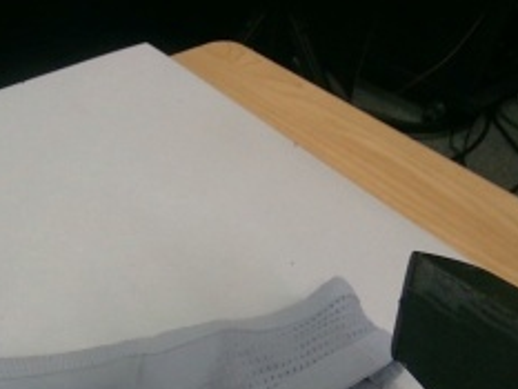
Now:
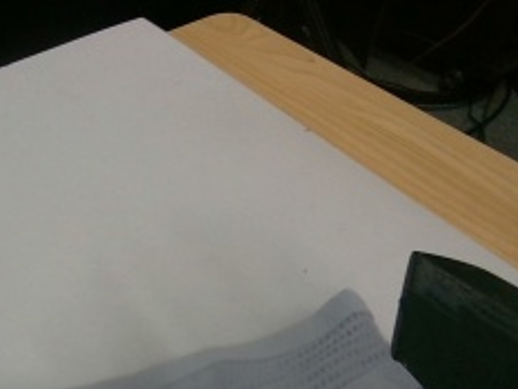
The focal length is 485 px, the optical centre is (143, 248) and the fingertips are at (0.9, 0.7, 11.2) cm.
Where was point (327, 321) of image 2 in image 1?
[319, 302]
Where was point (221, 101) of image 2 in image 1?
[219, 118]
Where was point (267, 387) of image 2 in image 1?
[266, 351]
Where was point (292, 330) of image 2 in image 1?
[287, 309]
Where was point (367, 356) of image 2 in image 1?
[352, 331]
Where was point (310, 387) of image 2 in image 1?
[302, 353]
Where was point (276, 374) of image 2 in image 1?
[274, 342]
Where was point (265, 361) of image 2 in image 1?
[265, 332]
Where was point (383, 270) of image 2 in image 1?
[364, 265]
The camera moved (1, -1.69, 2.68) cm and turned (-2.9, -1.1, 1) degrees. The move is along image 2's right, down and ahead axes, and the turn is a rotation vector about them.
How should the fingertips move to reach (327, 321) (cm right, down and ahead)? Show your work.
In image 1: (319, 302)
Lens distortion: small
With the camera's turn undone = (319, 302) rotated by (2.9, 1.1, -1) degrees = (330, 274)
Disparity in y = 274 - 321 = -47 px
Pixels from centre = 274 - 248 = 26 px
Depth = (focal length * move down - pixels from centre * move ahead) / disparity = (485 * (-1.69) - 26 * 2.68) / (-47) = (-819.65 - 69.68) / (-47) = -889.33 / (-47) = 18.9 cm
Right of the camera = (x - centre x) * depth / focal length = (327 - 143) * 18.9 / 485 = 7.2 cm
Down from the camera = (y - centre y) * depth / focal length = (321 - 248) * 18.9 / 485 = 2.8 cm
Offset = (right, down, depth) - fingertips = (7.2, 2.8, 18.9) - (0.9, 0.7, 11.2) = (6.3, 2.1, 7.7) cm
Between the fingers? no
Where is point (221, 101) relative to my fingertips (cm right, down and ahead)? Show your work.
In image 1: (219, 118)
Lens distortion: small
With the camera's turn undone = (219, 118) rotated by (2.9, 1.1, -1) degrees = (227, 89)
Disparity in y = 89 - 101 = -12 px
Pixels from centre = 89 - 248 = -159 px
Depth = (focal length * move down - pixels from centre * move ahead) / disparity = (485 * (-1.69) - (-159) * 2.68) / (-12) = (-819.65 - (-426.12)) / (-12) = -393.53 / (-12) = 32.8 cm
Right of the camera = (x - centre x) * depth / focal length = (221 - 143) * 32.8 / 485 = 5.3 cm
Down from the camera = (y - centre y) * depth / focal length = (101 - 248) * 32.8 / 485 = -9.9 cm
Offset = (right, down, depth) - fingertips = (5.3, -9.9, 32.8) - (0.9, 0.7, 11.2) = (4.4, -10.6, 21.6) cm
Between the fingers? no
